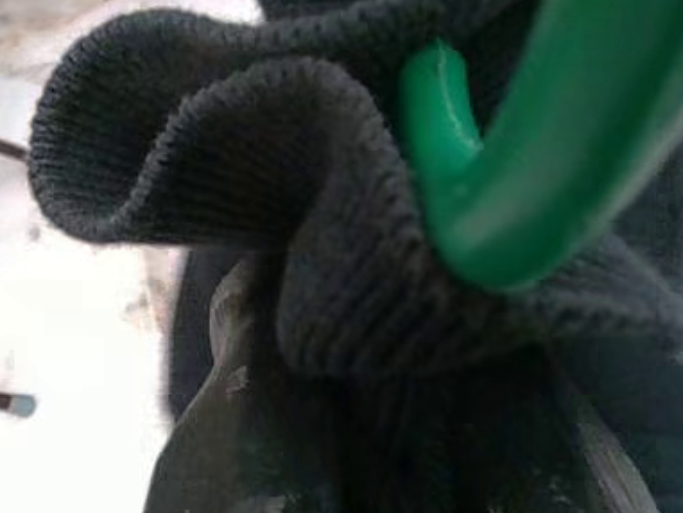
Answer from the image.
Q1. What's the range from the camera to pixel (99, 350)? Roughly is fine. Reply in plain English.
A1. 867 mm, roughly.

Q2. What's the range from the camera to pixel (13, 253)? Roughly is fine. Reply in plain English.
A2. 964 mm, roughly.

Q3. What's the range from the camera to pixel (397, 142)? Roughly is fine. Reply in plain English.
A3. 63 mm, roughly.

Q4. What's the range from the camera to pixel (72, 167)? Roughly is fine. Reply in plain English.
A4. 71 mm, roughly.

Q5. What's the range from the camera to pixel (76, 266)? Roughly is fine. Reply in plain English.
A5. 942 mm, roughly.

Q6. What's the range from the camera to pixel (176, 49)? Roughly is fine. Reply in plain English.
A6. 67 mm, roughly.

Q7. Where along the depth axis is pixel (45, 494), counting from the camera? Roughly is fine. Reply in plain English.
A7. It's about 788 mm away.

